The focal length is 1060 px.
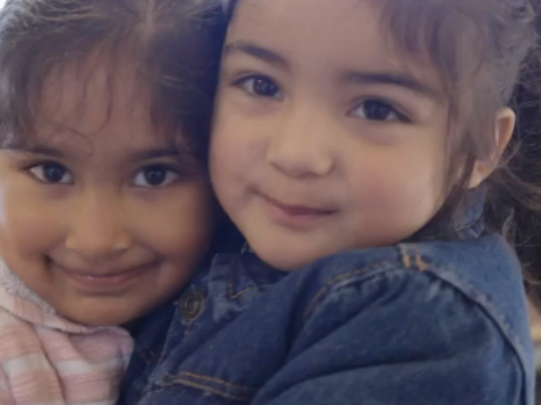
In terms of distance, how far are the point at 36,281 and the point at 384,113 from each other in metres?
0.35

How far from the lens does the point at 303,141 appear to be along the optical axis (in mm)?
835

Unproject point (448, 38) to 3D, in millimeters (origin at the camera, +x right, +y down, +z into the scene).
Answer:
(143, -132, 840)

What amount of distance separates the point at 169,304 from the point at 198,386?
0.53ft

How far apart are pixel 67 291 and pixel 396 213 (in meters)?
0.31

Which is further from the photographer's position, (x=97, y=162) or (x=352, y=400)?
(x=97, y=162)

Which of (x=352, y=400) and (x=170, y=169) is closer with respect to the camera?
(x=352, y=400)

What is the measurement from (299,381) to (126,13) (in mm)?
362

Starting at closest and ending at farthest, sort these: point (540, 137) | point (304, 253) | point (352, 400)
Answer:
point (352, 400), point (304, 253), point (540, 137)

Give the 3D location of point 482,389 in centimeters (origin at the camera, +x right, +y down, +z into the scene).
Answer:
(15, 13, 76)

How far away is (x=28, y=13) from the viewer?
93 centimetres

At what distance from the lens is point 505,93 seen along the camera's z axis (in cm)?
95

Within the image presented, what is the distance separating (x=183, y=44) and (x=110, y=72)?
74 mm

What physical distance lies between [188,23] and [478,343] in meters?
0.38

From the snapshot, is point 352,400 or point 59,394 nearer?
point 352,400

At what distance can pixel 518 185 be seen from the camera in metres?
1.09

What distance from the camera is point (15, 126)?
3.04ft

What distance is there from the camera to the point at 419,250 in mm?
809

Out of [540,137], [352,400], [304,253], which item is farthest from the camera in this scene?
[540,137]

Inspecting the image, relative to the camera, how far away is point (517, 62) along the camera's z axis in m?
0.94

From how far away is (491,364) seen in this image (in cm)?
77

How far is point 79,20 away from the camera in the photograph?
0.91 meters

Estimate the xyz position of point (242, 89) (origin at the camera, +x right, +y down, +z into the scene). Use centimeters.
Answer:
(-2, -10, 90)
